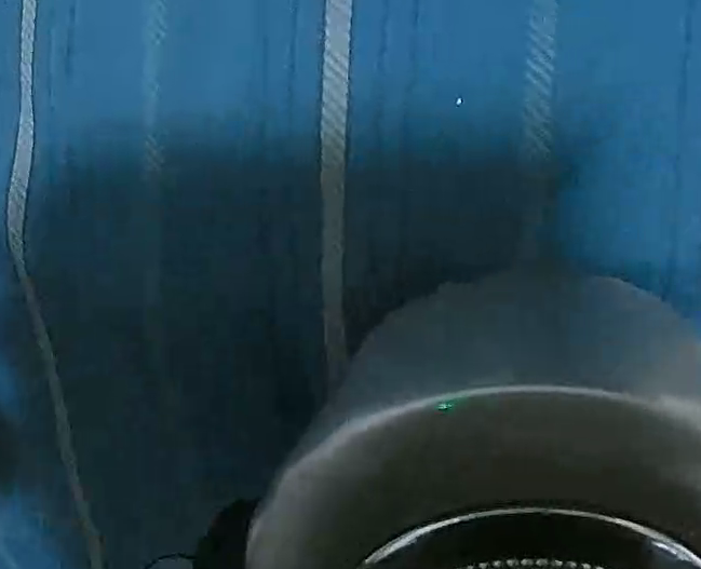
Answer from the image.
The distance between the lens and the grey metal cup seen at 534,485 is 6.3cm.
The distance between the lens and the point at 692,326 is 9.3cm.
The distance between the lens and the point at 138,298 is 11.7cm.
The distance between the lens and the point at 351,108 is 9.8cm.
